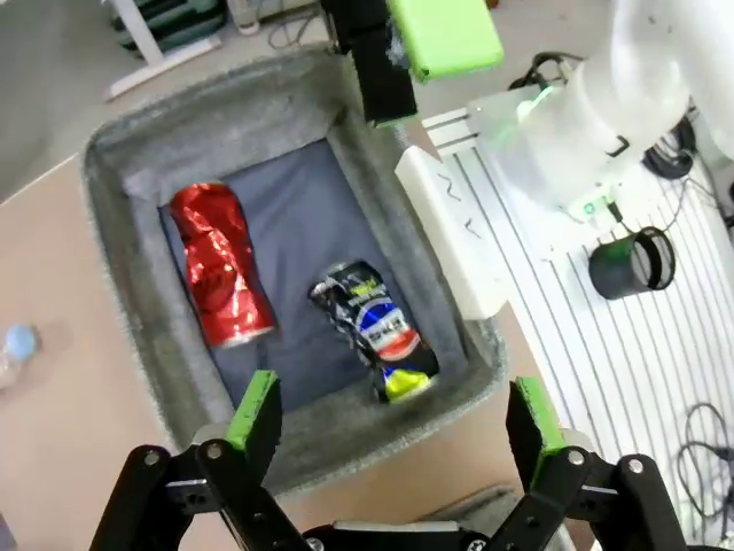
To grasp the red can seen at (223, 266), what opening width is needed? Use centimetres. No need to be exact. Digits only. 5
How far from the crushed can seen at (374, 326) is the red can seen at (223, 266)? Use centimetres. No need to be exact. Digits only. 12
